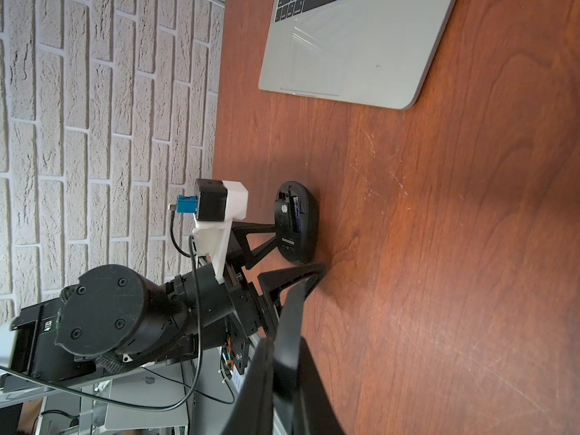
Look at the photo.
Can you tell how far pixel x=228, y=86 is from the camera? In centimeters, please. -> ~60.5cm.
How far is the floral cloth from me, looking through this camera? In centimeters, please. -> Can't see any floral cloth.
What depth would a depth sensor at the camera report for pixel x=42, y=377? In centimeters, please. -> ~20.7cm.
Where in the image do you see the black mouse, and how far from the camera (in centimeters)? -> x=295, y=222, 30.0cm
